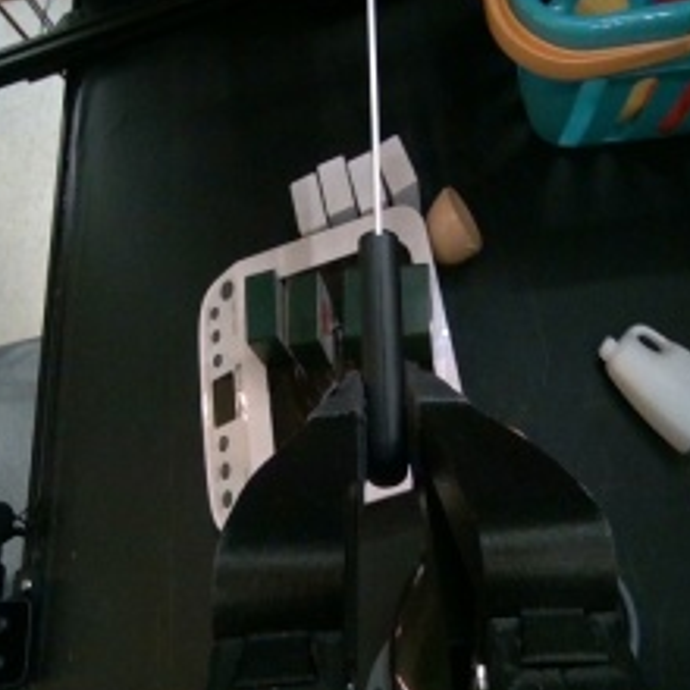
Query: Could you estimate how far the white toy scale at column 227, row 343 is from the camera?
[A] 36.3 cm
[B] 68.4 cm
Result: A
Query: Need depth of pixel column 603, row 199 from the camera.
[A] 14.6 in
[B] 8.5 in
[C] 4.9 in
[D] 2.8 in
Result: A
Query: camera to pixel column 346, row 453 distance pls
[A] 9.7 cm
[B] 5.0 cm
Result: A
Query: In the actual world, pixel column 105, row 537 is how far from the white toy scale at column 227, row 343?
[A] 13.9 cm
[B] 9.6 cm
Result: A
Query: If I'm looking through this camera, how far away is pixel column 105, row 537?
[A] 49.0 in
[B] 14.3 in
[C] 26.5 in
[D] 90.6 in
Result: B
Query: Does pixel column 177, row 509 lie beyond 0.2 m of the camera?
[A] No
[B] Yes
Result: B
